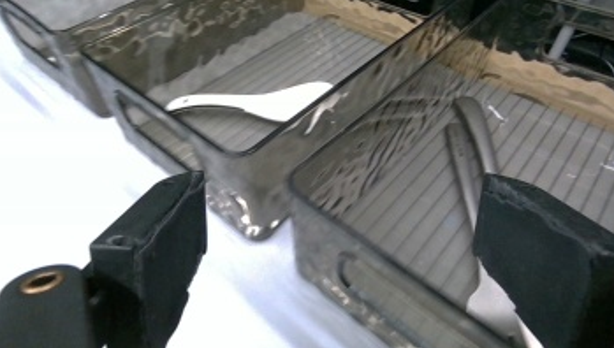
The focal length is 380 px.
the metal utensils at [484, 145] distance from lens (inches)	10.5
the point at [131, 34] camera depth (inches)	11.1
the point at [463, 320] observed depth (inches)	4.9
farther of the point at [342, 83] and the point at [519, 253]	point at [342, 83]
the point at [431, 148] distance from lens (inches)	10.8
